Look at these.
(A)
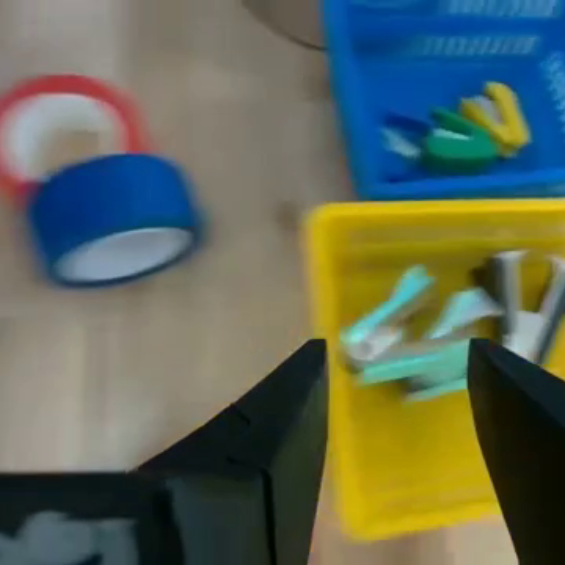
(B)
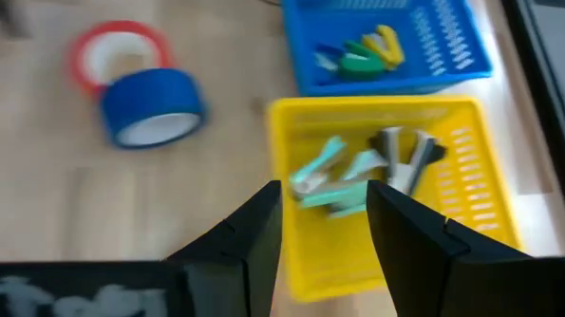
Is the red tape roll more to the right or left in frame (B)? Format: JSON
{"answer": "left"}
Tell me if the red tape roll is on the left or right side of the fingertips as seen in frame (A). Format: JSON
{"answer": "left"}
